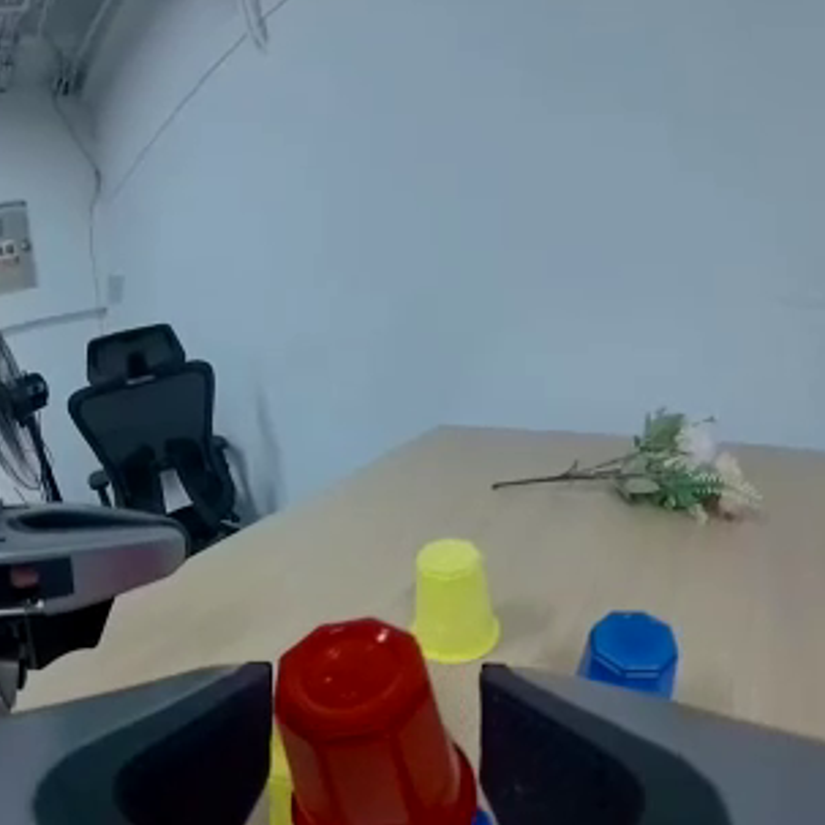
To pick up the yellow cup at pixel (456, 624), how wide is it across? A rough figure will do. ~5 cm
Distance between the yellow cup at pixel (456, 624) and the red cup at pixel (382, 780) please
A rough figure will do. ~22 cm
